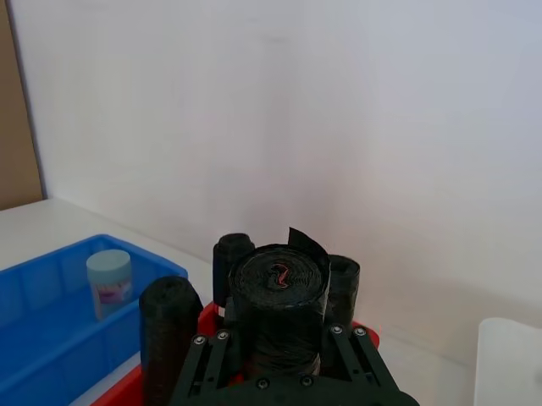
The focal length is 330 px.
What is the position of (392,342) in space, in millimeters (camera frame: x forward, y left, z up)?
(434, -161, -182)

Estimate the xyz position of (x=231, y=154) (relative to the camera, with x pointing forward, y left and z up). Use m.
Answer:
(0.491, 0.056, 0.072)

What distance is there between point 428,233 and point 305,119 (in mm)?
200

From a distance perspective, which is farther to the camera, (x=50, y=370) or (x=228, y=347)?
(x=50, y=370)

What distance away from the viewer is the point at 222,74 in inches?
18.08

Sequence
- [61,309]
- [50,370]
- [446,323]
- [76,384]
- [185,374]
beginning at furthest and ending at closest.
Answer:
[61,309] → [446,323] → [76,384] → [50,370] → [185,374]

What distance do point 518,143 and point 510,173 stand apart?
0.030 metres

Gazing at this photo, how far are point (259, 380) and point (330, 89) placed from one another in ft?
1.145

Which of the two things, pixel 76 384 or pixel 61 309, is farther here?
pixel 61 309

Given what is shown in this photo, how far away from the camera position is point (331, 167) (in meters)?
0.419

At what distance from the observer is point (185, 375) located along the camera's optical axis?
4.76 inches

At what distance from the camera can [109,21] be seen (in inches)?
20.97

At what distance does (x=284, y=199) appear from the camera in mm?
467

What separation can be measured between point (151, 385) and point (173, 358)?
0.034m

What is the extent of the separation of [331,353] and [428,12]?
337 mm

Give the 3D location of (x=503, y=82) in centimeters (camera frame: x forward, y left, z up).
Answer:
(30.9, -21.8, 11.3)

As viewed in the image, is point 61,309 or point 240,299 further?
point 61,309

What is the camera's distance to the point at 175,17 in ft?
1.542

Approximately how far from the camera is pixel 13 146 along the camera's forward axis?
70.1 centimetres

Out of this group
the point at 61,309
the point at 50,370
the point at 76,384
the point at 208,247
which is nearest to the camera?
the point at 50,370

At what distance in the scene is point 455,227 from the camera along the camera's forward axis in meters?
0.366

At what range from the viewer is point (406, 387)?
370mm

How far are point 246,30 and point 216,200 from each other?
24.9 cm
